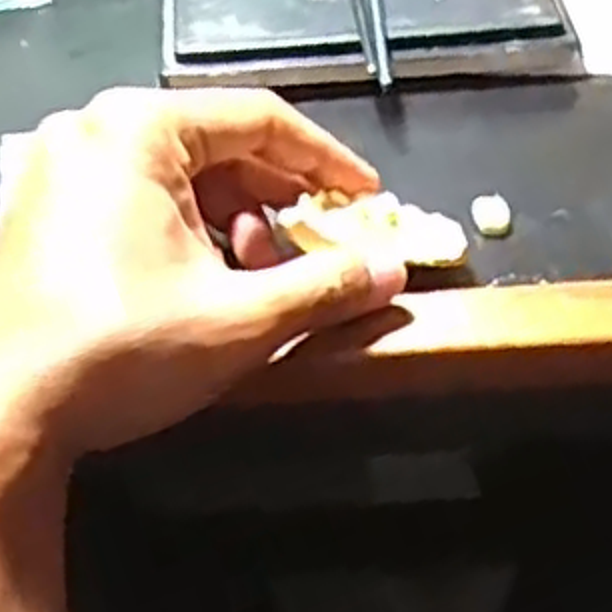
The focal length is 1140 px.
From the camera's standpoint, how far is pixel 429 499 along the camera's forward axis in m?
0.586

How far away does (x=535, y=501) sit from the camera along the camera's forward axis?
588 mm

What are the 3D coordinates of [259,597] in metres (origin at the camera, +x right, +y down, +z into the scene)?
(-0.023, 0.141, 0.558)

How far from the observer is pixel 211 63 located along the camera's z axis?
16.28 inches

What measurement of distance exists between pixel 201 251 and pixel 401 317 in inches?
2.77

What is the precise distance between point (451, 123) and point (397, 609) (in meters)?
0.271

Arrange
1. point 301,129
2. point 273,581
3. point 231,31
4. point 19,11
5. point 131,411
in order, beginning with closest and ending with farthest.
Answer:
point 131,411 < point 301,129 < point 231,31 < point 19,11 < point 273,581

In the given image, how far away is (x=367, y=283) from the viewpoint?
0.330m

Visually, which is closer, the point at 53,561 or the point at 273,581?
the point at 53,561

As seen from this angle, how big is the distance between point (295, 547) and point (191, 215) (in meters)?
0.301

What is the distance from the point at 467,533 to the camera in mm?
586

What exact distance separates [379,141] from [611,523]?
0.277 metres

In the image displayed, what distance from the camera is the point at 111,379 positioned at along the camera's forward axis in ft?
0.933

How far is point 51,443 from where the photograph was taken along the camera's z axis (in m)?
0.282

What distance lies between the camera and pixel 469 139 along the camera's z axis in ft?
1.318

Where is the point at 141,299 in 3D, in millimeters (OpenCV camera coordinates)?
(-41, -2, 286)

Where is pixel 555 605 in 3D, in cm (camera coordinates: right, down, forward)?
(12.4, 14.9, 57.7)

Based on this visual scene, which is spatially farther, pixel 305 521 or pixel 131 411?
pixel 305 521

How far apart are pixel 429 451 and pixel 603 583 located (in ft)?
0.353

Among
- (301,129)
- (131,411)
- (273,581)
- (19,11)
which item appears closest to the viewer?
(131,411)

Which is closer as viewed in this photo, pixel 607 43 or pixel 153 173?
pixel 153 173

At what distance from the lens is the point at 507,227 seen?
37.2 cm

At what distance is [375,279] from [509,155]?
0.092 m
